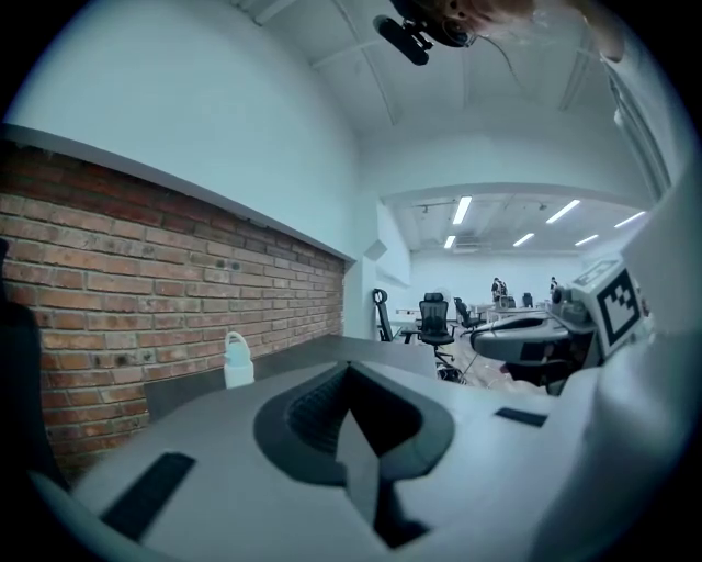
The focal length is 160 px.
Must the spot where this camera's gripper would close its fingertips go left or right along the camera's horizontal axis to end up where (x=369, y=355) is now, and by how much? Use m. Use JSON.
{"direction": "right", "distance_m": 0.093}

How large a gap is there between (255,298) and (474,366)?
9.510 ft

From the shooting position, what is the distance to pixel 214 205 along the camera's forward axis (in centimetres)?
54.6

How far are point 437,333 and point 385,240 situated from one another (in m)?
1.85

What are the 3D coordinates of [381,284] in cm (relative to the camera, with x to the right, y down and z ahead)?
(53.6, 6.9, 286.7)

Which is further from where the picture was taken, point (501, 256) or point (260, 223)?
point (501, 256)

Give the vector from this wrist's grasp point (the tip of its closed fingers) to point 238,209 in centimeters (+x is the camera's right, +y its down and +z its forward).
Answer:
(-46.9, -35.0, 46.4)

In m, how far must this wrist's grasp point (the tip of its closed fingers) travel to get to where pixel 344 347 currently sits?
0.95

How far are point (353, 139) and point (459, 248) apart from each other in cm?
503.6

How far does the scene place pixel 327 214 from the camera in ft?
3.65

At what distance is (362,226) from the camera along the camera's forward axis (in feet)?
5.07

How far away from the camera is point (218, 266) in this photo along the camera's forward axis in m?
0.58

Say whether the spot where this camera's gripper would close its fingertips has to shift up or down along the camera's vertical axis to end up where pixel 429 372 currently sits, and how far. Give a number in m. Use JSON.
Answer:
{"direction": "down", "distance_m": 0.345}

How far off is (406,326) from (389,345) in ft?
3.38

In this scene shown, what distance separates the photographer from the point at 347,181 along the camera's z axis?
1.42 meters

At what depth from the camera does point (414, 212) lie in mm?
3669

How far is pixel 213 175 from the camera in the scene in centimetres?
42.4

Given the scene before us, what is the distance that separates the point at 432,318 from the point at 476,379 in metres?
1.20

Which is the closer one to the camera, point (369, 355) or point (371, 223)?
point (369, 355)

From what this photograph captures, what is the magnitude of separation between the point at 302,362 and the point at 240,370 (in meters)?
0.39

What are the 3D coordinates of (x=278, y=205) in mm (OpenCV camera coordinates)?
(-348, -361, 717)

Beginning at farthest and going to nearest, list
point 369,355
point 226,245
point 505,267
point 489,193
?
point 505,267 → point 489,193 → point 369,355 → point 226,245

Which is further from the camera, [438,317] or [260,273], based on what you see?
[438,317]

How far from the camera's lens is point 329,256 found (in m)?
1.37

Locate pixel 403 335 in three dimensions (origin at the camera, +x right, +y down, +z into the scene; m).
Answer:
(0.629, 0.653, 1.879)

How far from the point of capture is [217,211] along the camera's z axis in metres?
0.56

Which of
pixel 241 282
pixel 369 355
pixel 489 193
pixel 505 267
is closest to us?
pixel 241 282
